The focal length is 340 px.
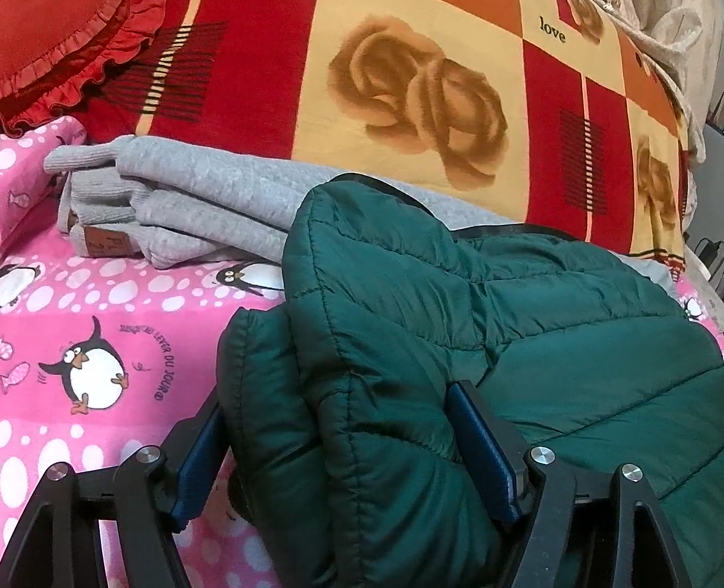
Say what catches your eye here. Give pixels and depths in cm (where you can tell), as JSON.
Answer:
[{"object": "pink penguin blanket", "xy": [40, 340]}, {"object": "rolled pink penguin cloth", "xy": [6, 174]}, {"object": "folded grey sweatshirt", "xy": [202, 208], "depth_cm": 19.0}, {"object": "red heart-shaped cushion", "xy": [6, 36]}, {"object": "dark green puffer jacket", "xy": [539, 340], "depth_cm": 14.0}]

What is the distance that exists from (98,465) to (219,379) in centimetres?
6.7

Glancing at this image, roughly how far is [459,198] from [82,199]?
33.0 cm

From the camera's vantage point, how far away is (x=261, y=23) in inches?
9.77

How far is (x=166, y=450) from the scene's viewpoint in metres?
0.070

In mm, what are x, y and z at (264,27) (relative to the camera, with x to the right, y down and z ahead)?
(-90, -262, 249)

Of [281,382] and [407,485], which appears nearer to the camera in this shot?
[407,485]

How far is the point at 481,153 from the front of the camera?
33.2 cm

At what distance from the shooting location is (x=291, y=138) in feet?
0.896

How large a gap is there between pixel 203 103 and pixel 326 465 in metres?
0.297

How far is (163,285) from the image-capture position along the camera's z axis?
0.593 feet

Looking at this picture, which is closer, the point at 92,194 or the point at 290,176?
the point at 92,194

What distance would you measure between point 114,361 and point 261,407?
0.094 m

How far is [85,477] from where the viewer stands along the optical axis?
58mm

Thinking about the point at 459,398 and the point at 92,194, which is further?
the point at 92,194

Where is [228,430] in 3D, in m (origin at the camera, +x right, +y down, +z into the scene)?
(-0.041, 0.042, 0.093)

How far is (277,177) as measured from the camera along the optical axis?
227 millimetres

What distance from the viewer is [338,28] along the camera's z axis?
10.46 inches
